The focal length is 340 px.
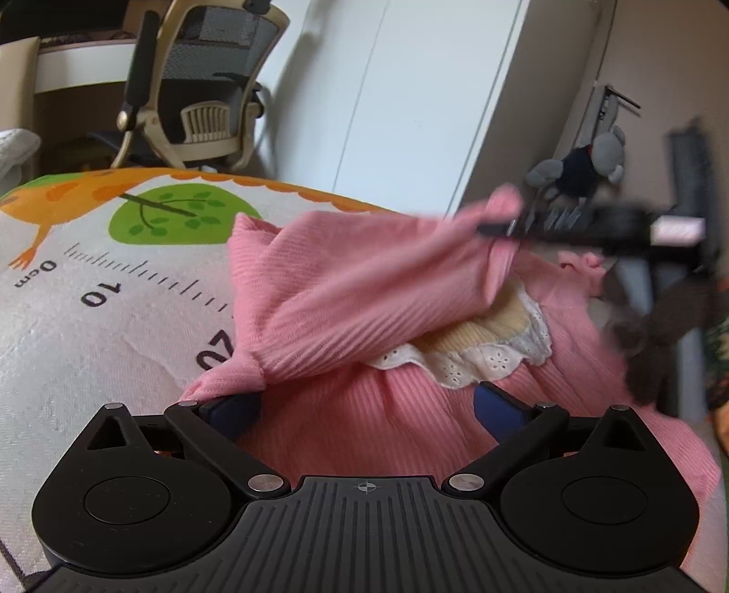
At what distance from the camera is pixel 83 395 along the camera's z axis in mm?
117

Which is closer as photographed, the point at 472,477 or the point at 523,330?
the point at 472,477

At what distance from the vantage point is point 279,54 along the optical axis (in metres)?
0.987

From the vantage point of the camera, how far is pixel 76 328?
145mm

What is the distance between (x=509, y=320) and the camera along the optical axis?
0.241 m

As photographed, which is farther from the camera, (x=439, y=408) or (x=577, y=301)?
(x=577, y=301)

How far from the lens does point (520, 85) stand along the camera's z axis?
600 millimetres

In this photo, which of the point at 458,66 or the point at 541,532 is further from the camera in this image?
the point at 458,66

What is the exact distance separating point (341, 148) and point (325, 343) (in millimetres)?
892

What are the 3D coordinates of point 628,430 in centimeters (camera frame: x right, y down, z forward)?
(7.4, 3.7, 6.9)

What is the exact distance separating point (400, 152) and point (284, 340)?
0.755 meters

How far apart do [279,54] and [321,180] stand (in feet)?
1.861

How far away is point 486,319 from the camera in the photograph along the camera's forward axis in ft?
0.759

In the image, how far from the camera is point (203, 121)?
814mm

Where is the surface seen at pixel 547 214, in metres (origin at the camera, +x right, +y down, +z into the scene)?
(0.113, -0.053, 0.186)

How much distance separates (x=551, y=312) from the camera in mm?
291

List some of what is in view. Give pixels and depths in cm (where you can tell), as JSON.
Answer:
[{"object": "printed play mat", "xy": [105, 310], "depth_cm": 16.3}, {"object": "grey stuffed toy", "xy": [582, 168], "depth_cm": 80.9}, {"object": "white wardrobe", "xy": [410, 91], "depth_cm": 70.9}, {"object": "pink ribbed knit garment", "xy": [364, 292]}, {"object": "office chair", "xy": [200, 86], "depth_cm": 75.2}]

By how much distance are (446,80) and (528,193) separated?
49.7 centimetres
